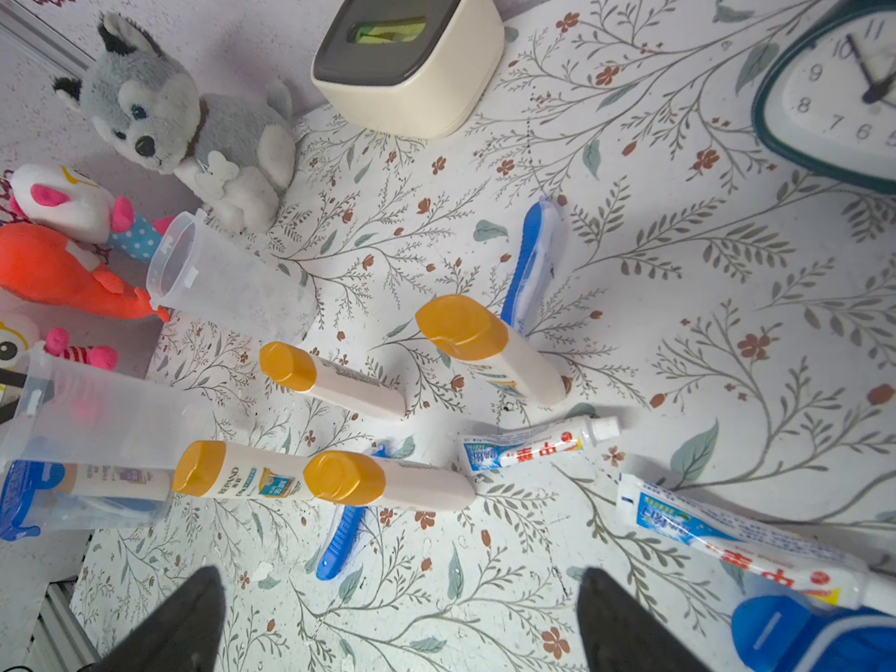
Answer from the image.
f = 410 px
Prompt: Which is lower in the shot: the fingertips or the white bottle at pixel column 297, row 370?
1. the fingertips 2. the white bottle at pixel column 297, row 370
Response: 1.

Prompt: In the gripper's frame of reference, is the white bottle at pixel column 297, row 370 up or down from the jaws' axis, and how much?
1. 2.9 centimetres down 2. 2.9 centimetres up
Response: 1.

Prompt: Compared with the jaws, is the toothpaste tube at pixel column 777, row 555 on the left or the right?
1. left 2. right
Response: 2.

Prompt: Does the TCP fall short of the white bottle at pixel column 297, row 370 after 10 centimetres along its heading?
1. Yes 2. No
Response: 1.

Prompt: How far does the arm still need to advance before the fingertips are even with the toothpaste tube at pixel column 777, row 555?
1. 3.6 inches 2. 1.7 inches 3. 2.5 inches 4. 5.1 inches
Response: 3.

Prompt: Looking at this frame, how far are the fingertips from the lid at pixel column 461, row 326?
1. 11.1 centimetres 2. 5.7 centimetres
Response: 1.

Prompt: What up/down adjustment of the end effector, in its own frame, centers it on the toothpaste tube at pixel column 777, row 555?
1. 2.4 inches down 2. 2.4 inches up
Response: 1.

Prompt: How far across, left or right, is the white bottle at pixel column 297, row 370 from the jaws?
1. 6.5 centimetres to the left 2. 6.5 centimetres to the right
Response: 1.

